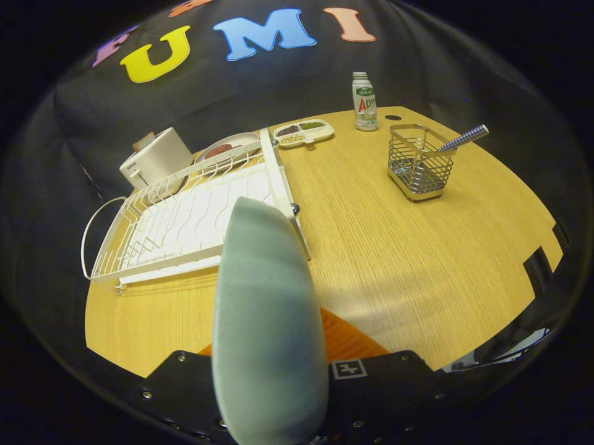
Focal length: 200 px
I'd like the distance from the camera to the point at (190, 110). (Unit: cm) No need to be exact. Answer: 58 centimeters from the camera.
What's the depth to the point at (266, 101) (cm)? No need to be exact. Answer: About 64 centimeters.
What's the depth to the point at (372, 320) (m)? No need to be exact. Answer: It's roughly 0.16 meters from the lens.
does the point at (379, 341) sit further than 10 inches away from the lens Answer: No.
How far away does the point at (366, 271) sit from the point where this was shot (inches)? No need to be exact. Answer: Looks like 8 inches.
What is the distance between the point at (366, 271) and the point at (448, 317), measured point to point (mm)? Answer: Roughly 110 millimeters.
